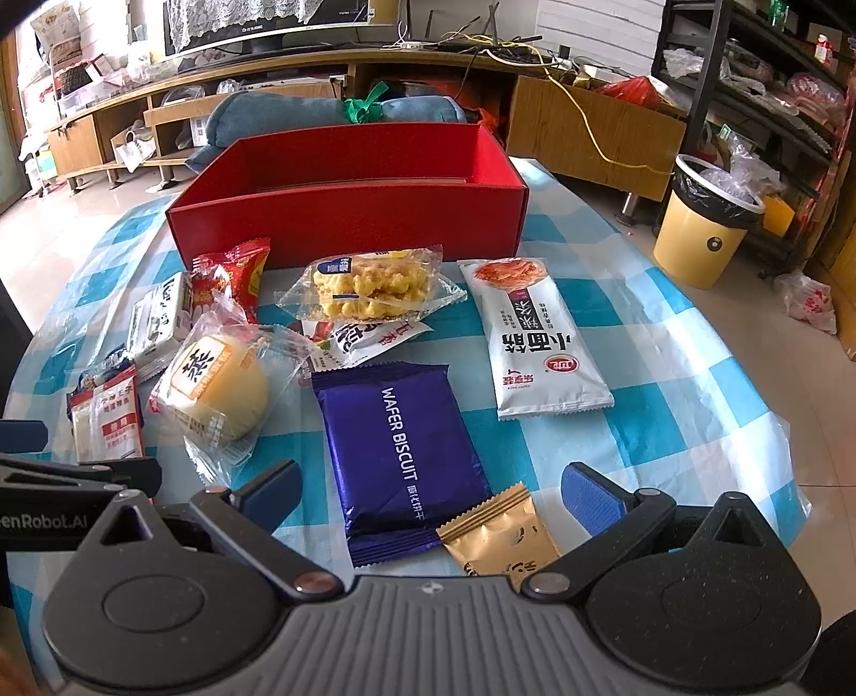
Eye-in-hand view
### If the image were displayed upside down on a monitor, which of the gold sachet located at (x=497, y=535) or the long white noodle-snack packet located at (x=541, y=342) would a viewer see further down the screen?
A: the long white noodle-snack packet
B: the gold sachet
A

### If you spun the picture half a turn, which of the purple wafer biscuit pack or the small white packet located at (x=369, y=337) would sit lower in the frame?
A: the purple wafer biscuit pack
B: the small white packet
B

### Which piece, right or left, would the purple wafer biscuit pack land in if the picture were sliced top to bottom at a point between the long white noodle-snack packet located at (x=541, y=342) and the purple wafer biscuit pack?
A: left
B: right
A

